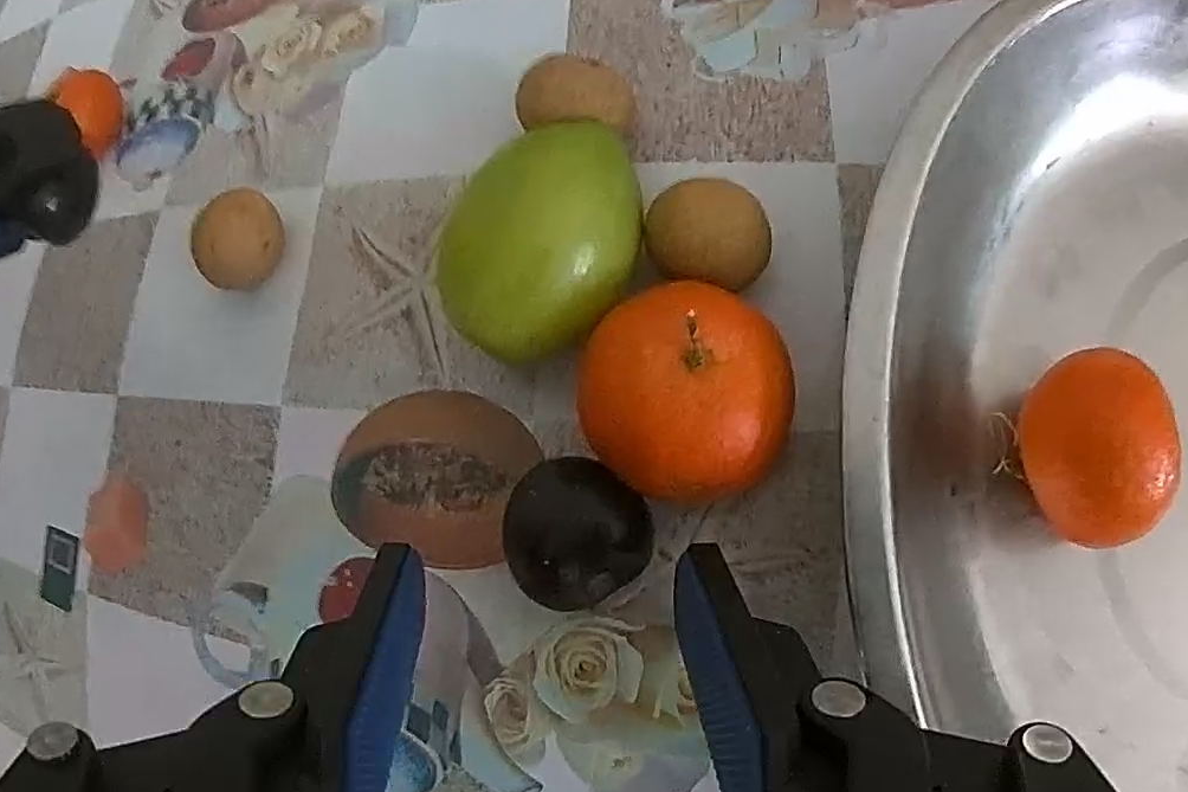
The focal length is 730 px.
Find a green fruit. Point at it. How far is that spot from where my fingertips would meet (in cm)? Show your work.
Where the fingertips would meet: pixel (547, 577), depth ≈ 12.9 cm
Green fruit: pixel (542, 227), depth ≈ 13.1 cm
Ahead = object depth − fingertip depth = 13.1 − 12.9 = 0.2 cm
Right of the fingertips ≈ -0.1 cm
Down from the fingertips ≈ -6.4 cm
Straight-line distance = √(ahead² + right² + down²) = √(0.2² + (-0.1)² + (-6.4)²) = 6.4 cm
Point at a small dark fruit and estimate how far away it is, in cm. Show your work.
Location: (575, 533)
Opposite edges: (532, 468), (614, 592)
Apparent size = √((614 − 532)² + (592 − 468)²) = 149 px
True size ≈ 2.8 cm
Depth = focal length × true size ÷ apparent size = 730 × 2.8 ÷ 149 = 13.7 cm
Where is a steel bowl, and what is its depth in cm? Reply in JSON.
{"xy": [1147, 159], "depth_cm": 12.6}
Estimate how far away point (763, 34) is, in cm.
16.3
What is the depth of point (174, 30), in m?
0.234
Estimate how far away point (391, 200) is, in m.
0.183
